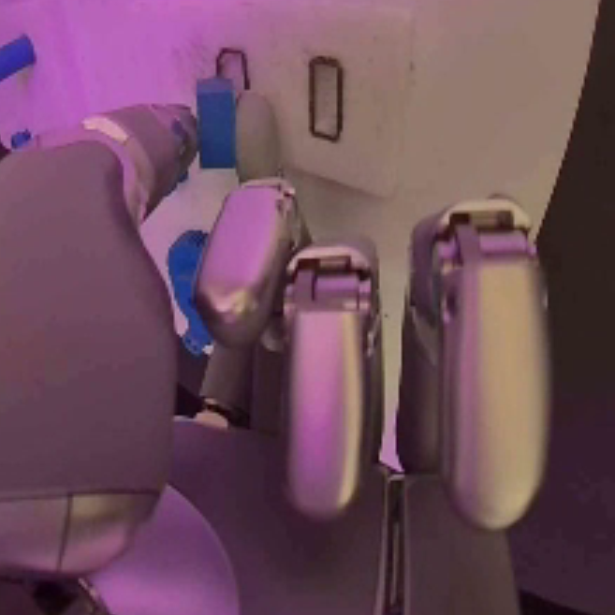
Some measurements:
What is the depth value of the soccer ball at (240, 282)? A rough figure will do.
I can't see the soccer ball here.

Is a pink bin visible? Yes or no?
No

